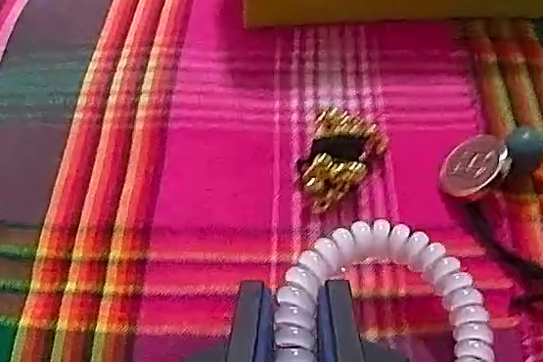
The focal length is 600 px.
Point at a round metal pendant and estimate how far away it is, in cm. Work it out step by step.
Pixel: (476, 161)
Endpoints: (441, 188), (505, 146)
Span in pixels = √((505 - 441)² + (188 - 146)²) = 77 px
Actual span ≈ 2.1 cm
Distance from the camera = focal length · actual span / span in pixels = 600 · 2.1 / 77 = 16.4 cm
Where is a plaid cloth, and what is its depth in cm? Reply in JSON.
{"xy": [36, 189], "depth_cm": 16.2}
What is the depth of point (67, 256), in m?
0.149
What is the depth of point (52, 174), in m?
0.165
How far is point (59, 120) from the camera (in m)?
0.178
